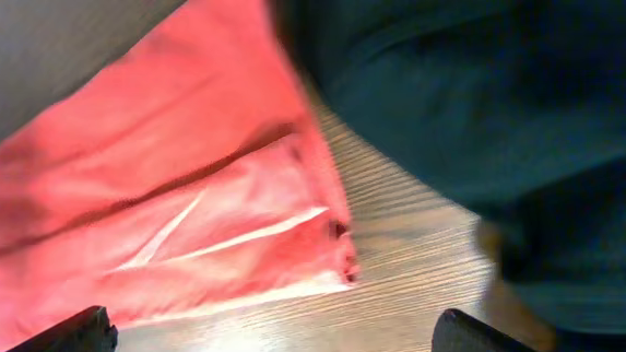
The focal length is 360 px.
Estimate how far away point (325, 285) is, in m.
0.22
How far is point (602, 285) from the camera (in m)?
0.14
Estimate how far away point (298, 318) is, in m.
0.23
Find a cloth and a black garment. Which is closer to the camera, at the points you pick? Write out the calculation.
Cloth: pixel (153, 207), depth ≈ 25.1 cm
Black garment: pixel (476, 83), depth ≈ 13.9 cm
Comparison: 13.9 < 25.1
Closer: black garment
